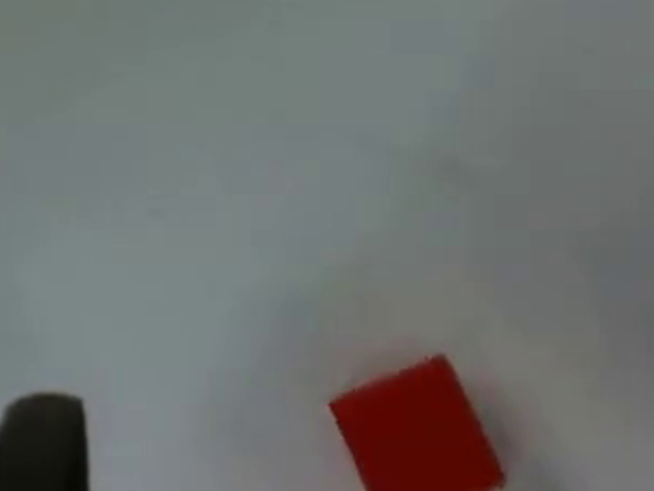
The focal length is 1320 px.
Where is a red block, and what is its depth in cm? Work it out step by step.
Location: (419, 448)
Edge pixels: (359, 468), (475, 417)
Span in pixels = √((475 − 359)² + (468 − 417)²) = 127 px
Physical span ≈ 2.8 cm
Distance from the camera = focal length × physical span / span in pixels = 1320 × 2.8 / 127 = 29.1 cm
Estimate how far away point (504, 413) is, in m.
0.323
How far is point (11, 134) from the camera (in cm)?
36.4
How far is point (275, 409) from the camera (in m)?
0.330
